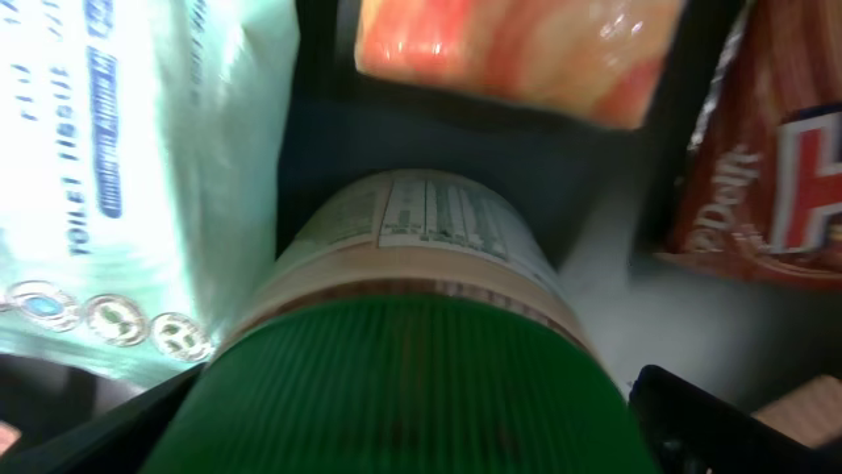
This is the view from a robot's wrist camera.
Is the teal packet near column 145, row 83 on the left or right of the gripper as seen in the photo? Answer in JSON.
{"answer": "left"}
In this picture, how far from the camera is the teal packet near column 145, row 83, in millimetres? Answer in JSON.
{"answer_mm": 73}
